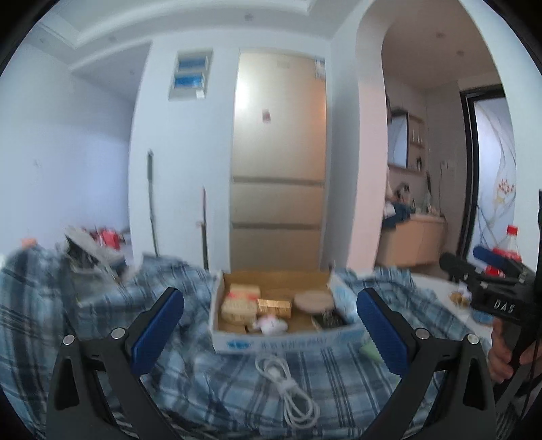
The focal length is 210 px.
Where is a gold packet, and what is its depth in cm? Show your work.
Location: (275, 306)
Endpoints: (257, 307), (291, 310)
Apparent size = √((291 − 257)² + (310 − 307)²) = 34 px
True size ≈ 5.1 cm
Distance from the camera = focal length × true size / apparent size = 210 × 5.1 / 34 = 31.5 cm
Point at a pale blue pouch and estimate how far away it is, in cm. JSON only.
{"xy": [342, 298], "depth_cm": 31.4}
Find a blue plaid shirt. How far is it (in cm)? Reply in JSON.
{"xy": [189, 383], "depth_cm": 16.9}
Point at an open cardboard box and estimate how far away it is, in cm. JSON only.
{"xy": [280, 342], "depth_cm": 24.5}
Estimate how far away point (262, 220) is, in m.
1.130
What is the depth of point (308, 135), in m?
1.054
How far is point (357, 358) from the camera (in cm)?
23.7
